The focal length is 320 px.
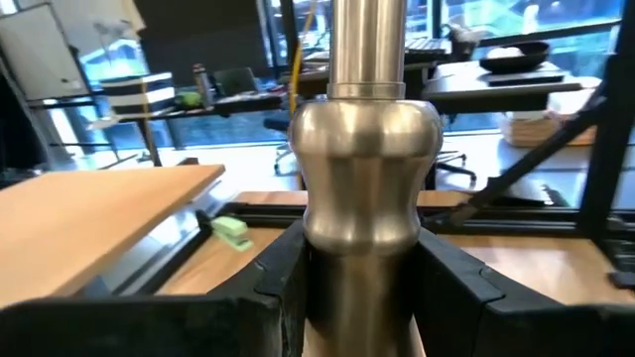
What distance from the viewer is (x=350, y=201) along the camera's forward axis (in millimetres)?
82

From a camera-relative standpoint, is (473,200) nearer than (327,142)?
No

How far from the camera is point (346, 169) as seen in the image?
78 millimetres

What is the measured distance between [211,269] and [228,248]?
0.07 m

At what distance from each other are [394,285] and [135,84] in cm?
251.3

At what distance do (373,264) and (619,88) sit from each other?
0.60 metres

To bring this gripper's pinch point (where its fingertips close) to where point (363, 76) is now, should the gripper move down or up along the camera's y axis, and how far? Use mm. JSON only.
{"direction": "up", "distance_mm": 45}

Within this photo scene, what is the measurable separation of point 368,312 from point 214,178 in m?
0.93

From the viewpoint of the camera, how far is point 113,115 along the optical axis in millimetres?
2340

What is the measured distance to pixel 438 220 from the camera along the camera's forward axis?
24.87 inches

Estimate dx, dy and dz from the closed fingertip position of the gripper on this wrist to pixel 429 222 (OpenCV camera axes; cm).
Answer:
(20.5, 6.4, 52.5)

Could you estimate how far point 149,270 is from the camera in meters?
0.61

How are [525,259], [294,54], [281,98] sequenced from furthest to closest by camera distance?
1. [281,98]
2. [294,54]
3. [525,259]

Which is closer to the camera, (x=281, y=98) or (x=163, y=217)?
(x=163, y=217)

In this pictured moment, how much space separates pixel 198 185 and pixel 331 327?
0.86 metres

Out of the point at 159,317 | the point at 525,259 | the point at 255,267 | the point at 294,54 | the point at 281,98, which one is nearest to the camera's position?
the point at 159,317

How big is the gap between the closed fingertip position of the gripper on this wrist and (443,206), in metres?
0.62

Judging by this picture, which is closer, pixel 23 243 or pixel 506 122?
pixel 23 243

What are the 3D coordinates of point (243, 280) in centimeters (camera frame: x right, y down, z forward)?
(-1.6, 2.1, 6.7)

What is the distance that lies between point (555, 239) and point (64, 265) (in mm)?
893

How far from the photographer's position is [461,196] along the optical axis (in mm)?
711

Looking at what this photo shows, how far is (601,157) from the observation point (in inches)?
20.28

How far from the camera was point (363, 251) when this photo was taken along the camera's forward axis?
0.08 metres

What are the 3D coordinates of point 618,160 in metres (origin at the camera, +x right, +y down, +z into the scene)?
(0.477, -0.033, 0.508)

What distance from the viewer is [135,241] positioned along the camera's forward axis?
66.0 cm

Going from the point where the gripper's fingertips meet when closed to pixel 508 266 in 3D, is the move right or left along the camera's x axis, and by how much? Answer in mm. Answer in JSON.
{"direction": "right", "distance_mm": 308}

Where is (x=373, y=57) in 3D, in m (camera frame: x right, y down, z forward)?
(0.013, -0.030, 0.078)
